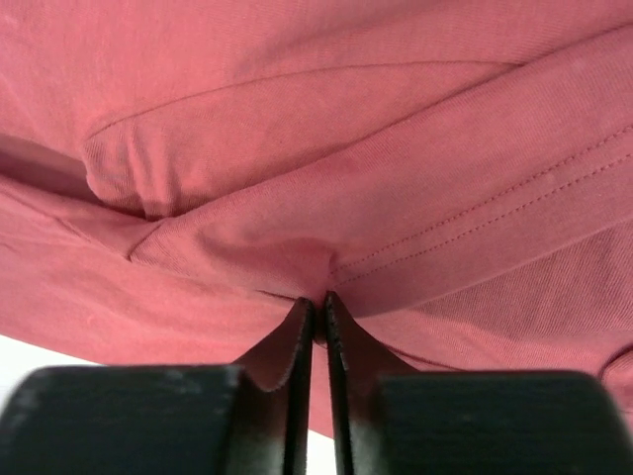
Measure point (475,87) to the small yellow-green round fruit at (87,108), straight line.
can't see any small yellow-green round fruit

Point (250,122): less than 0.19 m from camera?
yes

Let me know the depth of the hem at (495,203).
0.120 m

